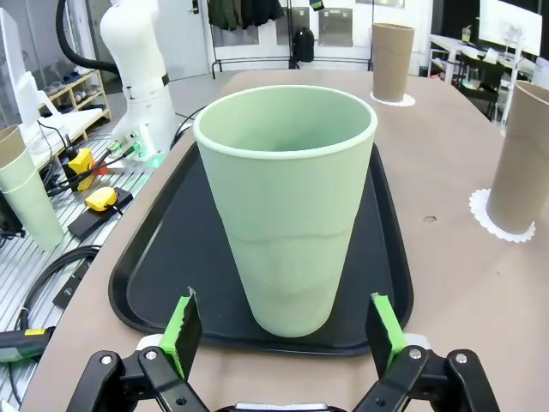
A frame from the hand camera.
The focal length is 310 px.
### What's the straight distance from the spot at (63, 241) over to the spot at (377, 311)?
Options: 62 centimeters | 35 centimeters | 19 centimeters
62 centimeters

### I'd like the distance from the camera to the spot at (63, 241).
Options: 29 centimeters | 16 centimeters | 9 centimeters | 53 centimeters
53 centimeters

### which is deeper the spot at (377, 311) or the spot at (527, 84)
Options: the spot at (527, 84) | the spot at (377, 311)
the spot at (527, 84)

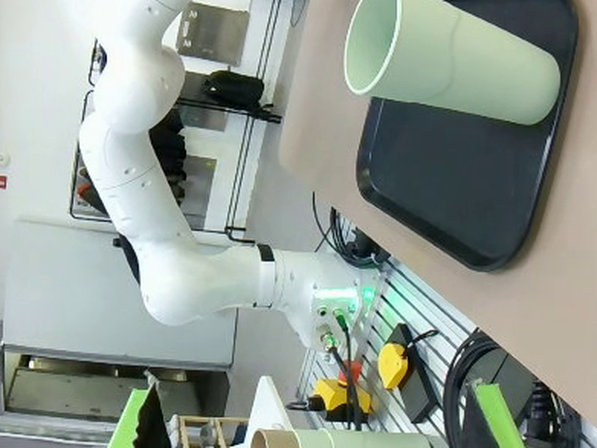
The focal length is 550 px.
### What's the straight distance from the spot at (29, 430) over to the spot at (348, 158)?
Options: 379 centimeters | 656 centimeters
379 centimeters

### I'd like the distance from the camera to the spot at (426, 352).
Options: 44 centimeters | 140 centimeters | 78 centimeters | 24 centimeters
78 centimeters

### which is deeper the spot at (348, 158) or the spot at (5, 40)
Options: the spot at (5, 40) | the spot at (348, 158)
the spot at (5, 40)

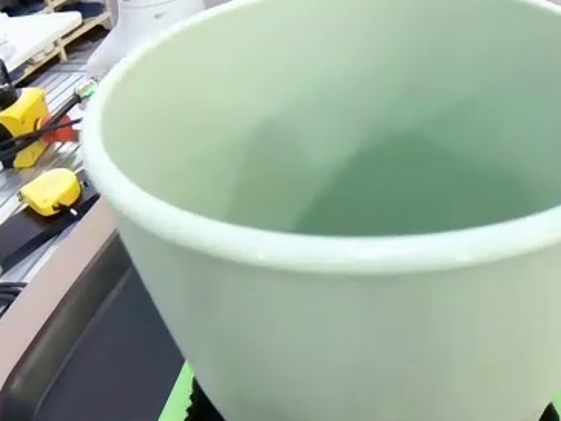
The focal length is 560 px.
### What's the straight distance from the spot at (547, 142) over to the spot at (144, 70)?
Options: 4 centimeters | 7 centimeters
7 centimeters

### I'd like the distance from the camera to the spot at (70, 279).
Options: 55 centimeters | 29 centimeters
29 centimeters

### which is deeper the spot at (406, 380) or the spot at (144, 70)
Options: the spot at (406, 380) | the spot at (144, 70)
the spot at (144, 70)

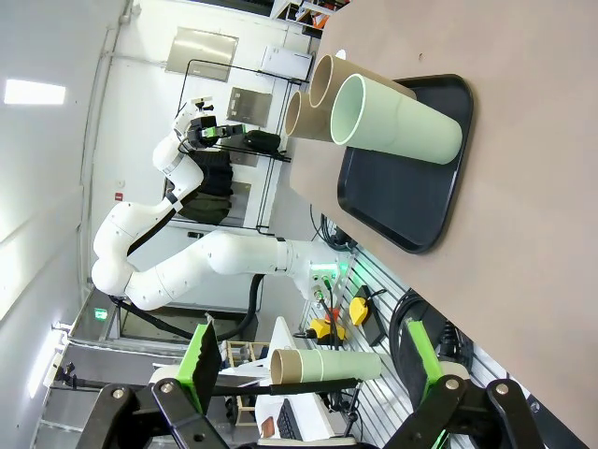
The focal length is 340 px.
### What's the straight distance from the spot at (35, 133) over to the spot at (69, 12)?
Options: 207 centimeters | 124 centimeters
124 centimeters

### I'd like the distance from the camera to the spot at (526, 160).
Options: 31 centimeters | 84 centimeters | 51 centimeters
31 centimeters

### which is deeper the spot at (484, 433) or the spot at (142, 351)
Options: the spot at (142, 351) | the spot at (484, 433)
the spot at (142, 351)

